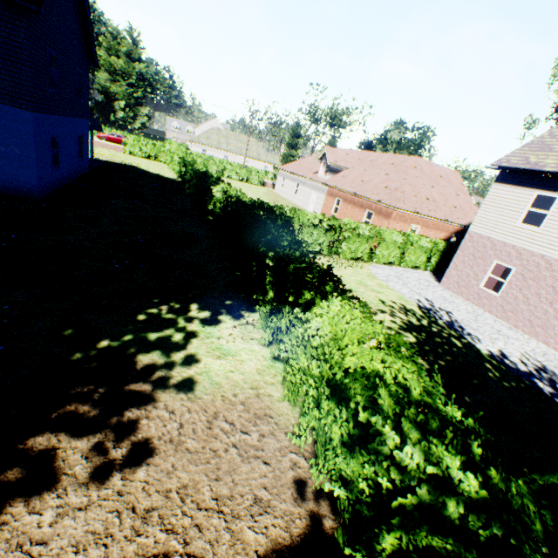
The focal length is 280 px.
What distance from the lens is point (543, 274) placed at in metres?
12.6

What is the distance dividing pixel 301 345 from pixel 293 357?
32cm

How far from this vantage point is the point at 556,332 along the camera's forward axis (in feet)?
39.4

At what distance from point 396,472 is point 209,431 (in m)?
3.04

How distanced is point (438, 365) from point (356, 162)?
89.1 ft

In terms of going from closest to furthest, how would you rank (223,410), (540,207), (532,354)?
(223,410) → (532,354) → (540,207)

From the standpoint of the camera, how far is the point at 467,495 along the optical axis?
8.25 feet

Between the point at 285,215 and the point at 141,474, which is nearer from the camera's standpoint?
the point at 141,474

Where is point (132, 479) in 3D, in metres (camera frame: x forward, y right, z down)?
(3.68, -1.94, 2.64)

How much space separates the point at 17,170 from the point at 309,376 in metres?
14.8

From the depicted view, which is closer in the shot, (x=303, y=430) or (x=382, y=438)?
(x=382, y=438)

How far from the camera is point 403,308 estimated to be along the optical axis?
11977mm

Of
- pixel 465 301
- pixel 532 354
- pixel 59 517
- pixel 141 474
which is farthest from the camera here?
pixel 465 301

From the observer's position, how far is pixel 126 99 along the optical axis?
7162cm

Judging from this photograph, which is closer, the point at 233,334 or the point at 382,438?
the point at 382,438

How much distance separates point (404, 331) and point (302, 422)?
6.69m

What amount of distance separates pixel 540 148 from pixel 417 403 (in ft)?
58.2

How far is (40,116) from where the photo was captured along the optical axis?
1184cm

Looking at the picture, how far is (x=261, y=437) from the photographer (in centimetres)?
472

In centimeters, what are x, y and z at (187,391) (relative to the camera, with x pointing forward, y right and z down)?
(518, -171, 208)

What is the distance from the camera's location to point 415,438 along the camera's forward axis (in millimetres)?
2877

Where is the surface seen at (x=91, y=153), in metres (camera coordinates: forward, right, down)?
(23.84, -15.98, -10.77)

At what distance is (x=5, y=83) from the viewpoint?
10.5m
